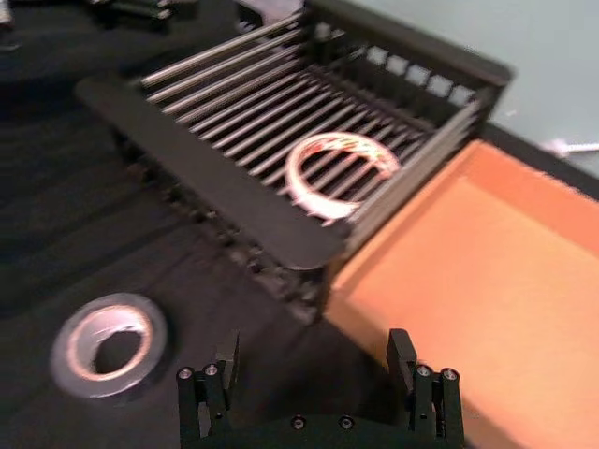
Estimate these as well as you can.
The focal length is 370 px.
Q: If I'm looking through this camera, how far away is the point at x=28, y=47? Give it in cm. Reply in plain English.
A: It's 43.6 centimeters away.
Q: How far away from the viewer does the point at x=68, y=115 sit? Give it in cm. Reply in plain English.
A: About 36.2 centimeters.
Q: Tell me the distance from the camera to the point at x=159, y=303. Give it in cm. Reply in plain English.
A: The camera is 24.6 centimeters from the point at x=159, y=303.
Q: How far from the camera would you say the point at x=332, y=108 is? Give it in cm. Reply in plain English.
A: Looks like 37.9 centimeters.
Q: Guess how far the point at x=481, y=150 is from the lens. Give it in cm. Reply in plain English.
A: The point at x=481, y=150 sits about 31.5 centimeters away.
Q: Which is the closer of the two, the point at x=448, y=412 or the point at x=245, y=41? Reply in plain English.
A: The point at x=448, y=412 is closer to the camera.
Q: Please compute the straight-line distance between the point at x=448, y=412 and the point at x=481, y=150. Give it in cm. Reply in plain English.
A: I get 24.2 centimeters.
